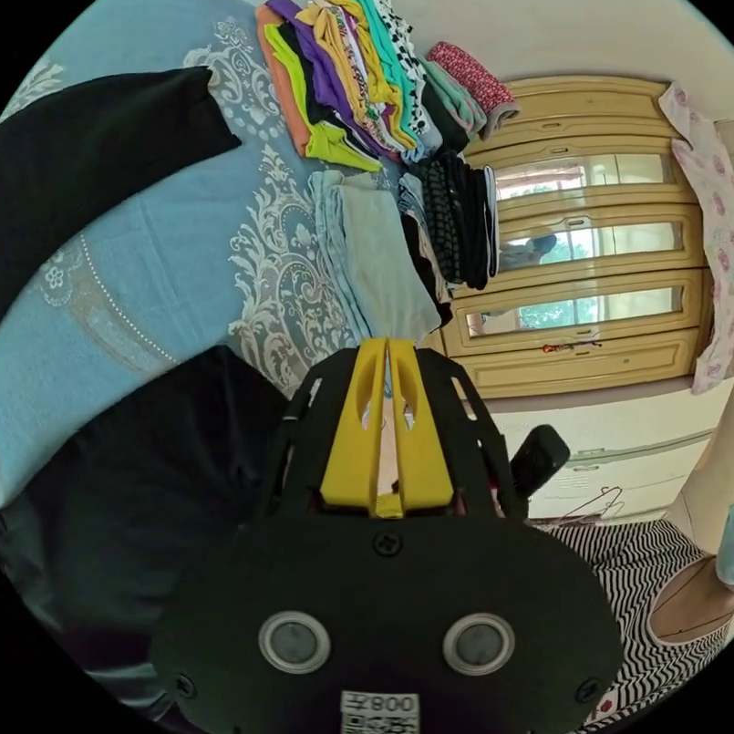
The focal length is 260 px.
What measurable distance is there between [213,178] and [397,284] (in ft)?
1.652

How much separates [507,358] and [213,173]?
78.10 inches

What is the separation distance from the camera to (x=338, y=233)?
1.514ft

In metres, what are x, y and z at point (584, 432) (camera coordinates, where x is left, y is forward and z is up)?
(-1.834, 1.658, -0.597)

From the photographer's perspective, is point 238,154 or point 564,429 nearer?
point 238,154

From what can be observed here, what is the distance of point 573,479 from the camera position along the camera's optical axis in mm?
1944

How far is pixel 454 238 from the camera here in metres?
0.817

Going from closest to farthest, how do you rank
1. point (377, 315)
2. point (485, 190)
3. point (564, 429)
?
point (377, 315), point (485, 190), point (564, 429)

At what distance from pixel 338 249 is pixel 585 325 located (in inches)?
71.28

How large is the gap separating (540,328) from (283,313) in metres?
1.803

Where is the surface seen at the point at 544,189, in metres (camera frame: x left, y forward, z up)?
(-1.044, 1.055, 1.047)

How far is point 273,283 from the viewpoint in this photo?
1.280ft

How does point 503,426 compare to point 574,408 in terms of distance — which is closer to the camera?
point 574,408

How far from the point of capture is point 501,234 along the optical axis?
1330mm

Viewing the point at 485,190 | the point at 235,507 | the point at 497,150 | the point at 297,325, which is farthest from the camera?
the point at 497,150

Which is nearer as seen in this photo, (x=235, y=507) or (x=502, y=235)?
(x=235, y=507)

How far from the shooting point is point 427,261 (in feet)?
2.924

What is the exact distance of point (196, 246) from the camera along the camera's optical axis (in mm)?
275

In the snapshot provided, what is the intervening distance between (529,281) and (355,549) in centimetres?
182.5

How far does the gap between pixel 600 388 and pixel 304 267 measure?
2.311 meters

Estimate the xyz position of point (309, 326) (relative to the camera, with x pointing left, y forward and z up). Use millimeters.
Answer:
(104, 456, 71)

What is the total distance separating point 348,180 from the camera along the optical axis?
1.774 feet

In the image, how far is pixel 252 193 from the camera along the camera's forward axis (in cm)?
34.4
